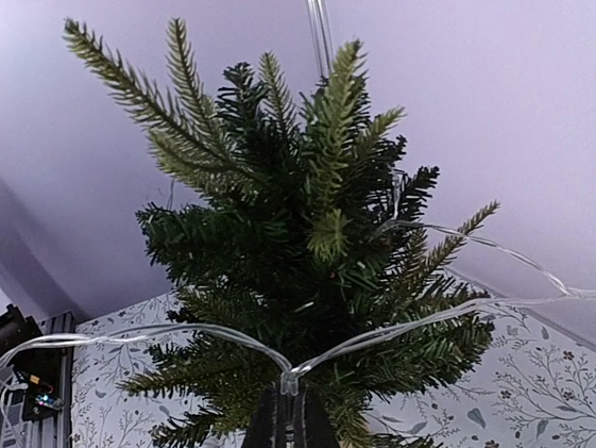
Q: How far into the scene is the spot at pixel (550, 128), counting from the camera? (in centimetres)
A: 41
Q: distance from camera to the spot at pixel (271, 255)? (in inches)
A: 8
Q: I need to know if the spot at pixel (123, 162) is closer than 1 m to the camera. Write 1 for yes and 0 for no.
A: 1
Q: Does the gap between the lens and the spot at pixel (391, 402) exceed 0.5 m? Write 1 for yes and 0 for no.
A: 0
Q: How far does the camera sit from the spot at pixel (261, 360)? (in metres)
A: 0.18
